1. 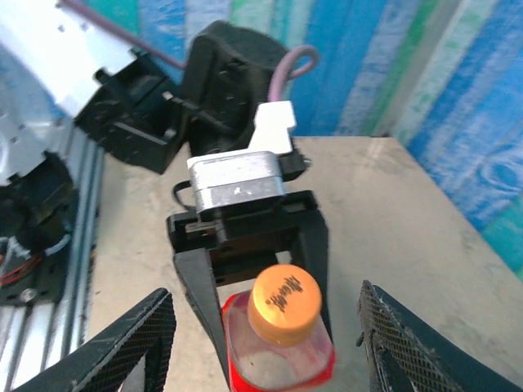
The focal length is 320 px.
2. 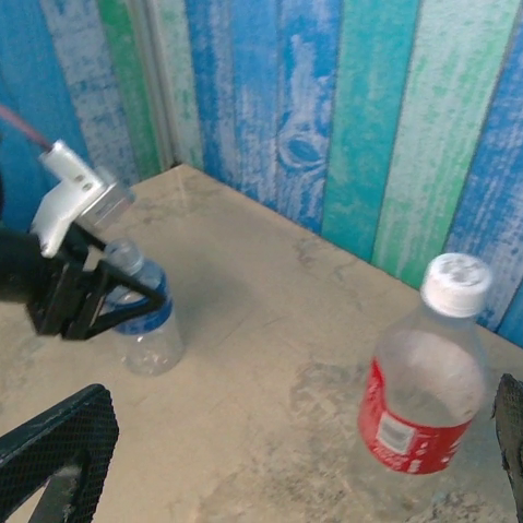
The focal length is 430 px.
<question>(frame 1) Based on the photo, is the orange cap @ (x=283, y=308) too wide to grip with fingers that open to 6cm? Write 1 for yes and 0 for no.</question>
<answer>0</answer>
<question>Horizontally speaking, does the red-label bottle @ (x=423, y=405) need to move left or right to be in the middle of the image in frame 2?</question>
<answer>Left.</answer>
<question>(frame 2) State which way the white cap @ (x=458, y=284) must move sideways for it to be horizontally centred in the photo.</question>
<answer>Left.</answer>
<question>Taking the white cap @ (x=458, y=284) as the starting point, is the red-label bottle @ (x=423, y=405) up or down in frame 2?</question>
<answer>Down.</answer>
